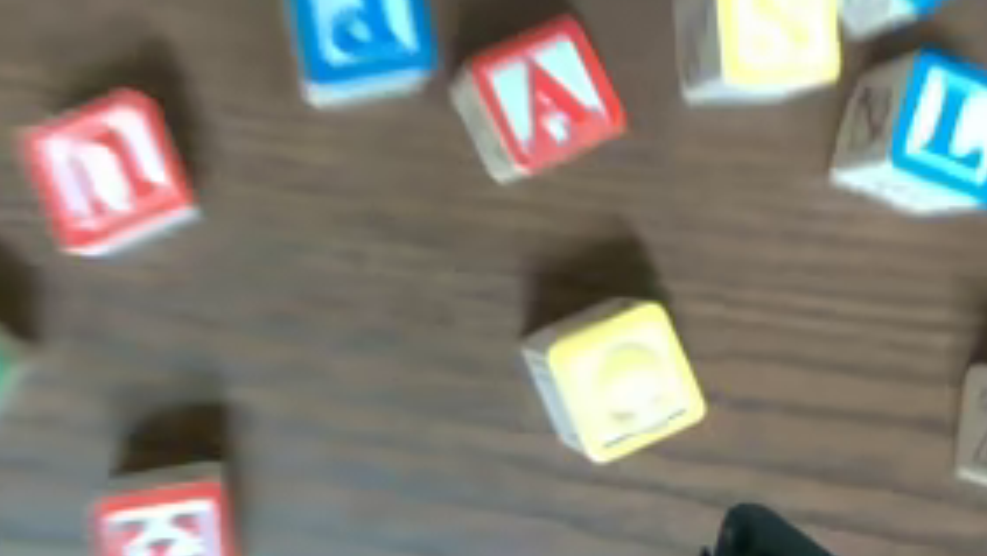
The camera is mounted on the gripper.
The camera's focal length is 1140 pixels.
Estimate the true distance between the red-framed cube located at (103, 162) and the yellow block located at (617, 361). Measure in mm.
128 mm
